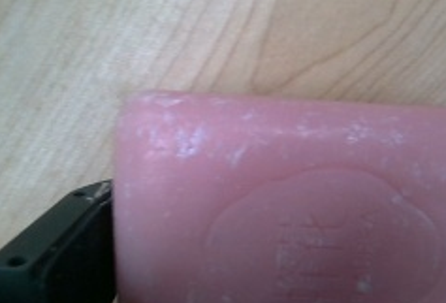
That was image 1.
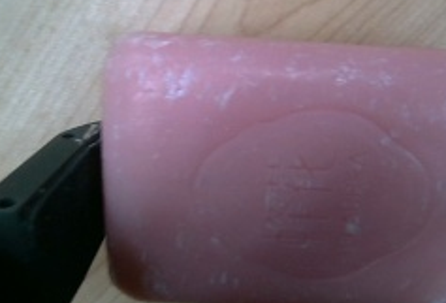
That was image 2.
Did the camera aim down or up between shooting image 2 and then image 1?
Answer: Up
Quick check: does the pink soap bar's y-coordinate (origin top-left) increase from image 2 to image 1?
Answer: Yes
